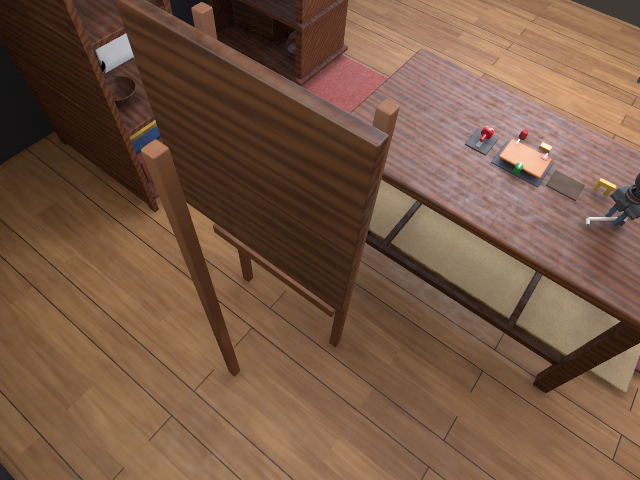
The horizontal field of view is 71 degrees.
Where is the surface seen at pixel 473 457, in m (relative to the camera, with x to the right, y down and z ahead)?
(0.662, 0.937, 1.933)

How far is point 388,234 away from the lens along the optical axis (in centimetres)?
227.6

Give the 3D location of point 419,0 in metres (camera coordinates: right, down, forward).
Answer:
(0.864, -2.079, 3.893)

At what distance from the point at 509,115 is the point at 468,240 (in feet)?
2.572

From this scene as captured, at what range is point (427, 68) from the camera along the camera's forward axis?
209.0cm

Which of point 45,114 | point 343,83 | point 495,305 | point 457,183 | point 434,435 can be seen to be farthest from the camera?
point 343,83

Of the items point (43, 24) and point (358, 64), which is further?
point (358, 64)

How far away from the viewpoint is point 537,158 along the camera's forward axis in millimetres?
1765

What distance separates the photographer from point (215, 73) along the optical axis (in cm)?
96.2

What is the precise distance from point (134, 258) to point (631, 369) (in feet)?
8.332

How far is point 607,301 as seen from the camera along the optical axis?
147.2 centimetres

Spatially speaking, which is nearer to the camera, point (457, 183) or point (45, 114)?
point (457, 183)

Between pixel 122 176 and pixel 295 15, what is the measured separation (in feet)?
4.761

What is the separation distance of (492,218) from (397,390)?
0.928 meters

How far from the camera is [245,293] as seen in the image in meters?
2.295

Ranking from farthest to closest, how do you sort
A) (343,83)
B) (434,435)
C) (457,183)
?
(343,83) → (434,435) → (457,183)

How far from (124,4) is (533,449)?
2211 mm

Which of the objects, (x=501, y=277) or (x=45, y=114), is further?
(x=45, y=114)

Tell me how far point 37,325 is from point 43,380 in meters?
0.282

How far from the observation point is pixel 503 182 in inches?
68.12

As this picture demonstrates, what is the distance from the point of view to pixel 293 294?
230.7 cm

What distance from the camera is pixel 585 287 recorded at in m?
1.496

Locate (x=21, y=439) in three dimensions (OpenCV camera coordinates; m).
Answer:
(-1.250, 0.836, 1.878)
